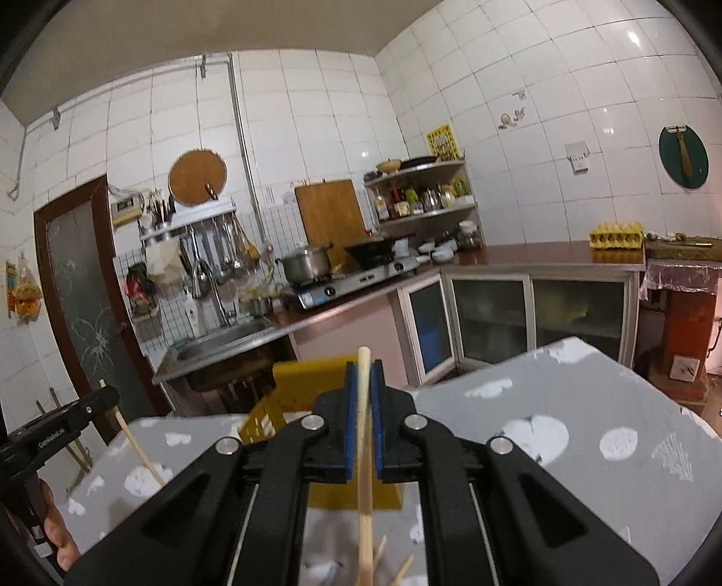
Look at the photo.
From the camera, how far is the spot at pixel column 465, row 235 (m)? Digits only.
1.82
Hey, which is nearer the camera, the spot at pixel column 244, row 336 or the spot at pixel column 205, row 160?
spot at pixel column 244, row 336
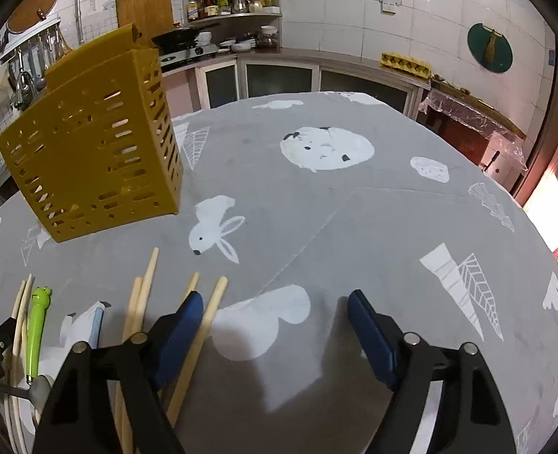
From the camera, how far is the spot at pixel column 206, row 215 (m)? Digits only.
0.17
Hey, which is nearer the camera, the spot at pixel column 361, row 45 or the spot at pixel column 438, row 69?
spot at pixel column 438, row 69
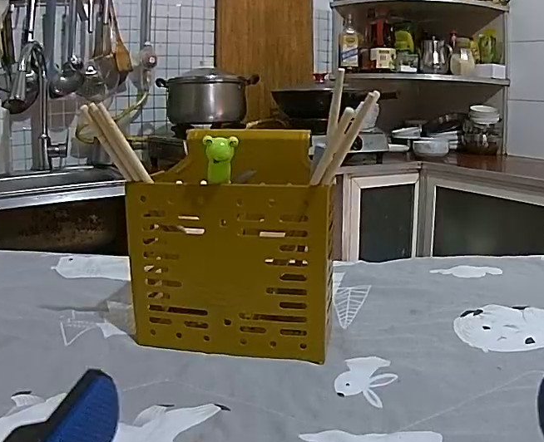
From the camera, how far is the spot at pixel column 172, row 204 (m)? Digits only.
0.37
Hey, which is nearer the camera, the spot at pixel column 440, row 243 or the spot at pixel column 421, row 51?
spot at pixel column 440, row 243
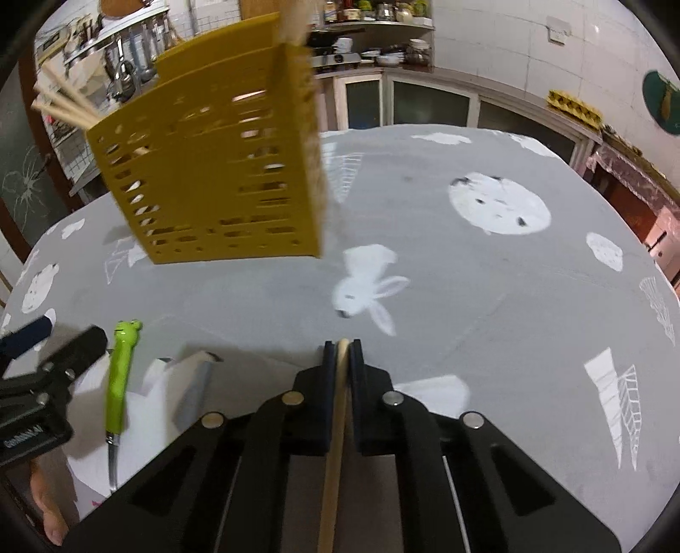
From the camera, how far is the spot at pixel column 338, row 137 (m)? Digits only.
0.29
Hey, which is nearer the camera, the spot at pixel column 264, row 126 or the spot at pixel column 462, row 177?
spot at pixel column 264, row 126
